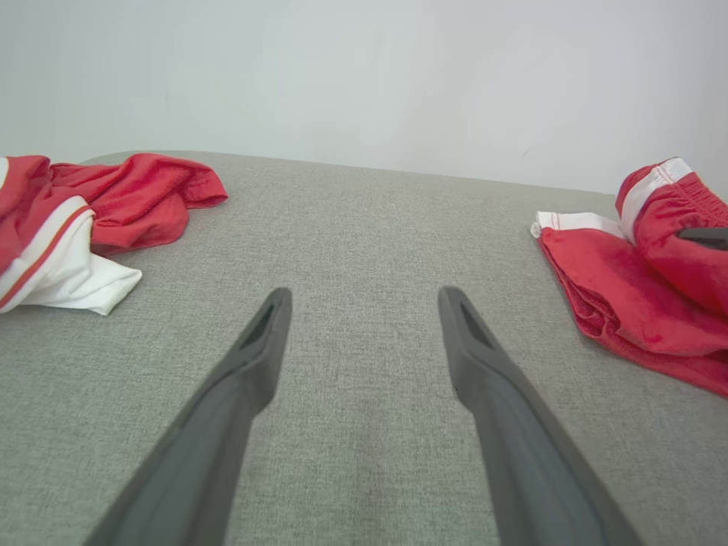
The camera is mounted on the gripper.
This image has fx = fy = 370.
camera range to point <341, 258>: 25.6 cm
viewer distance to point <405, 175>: 41.2 cm
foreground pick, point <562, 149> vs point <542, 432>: Point <542, 432>
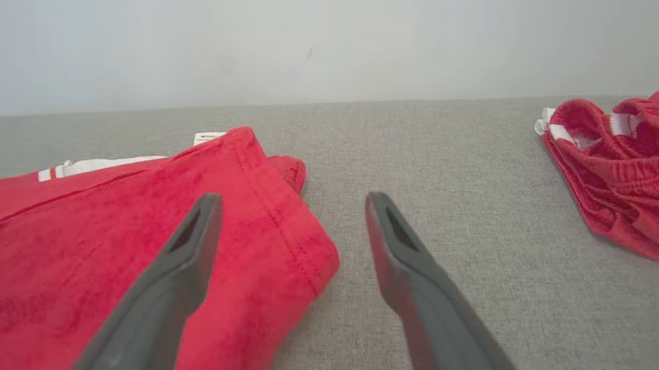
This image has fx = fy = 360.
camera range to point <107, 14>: 47.1 cm
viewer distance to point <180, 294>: 7.5 cm
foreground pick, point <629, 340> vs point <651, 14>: Point <629, 340>
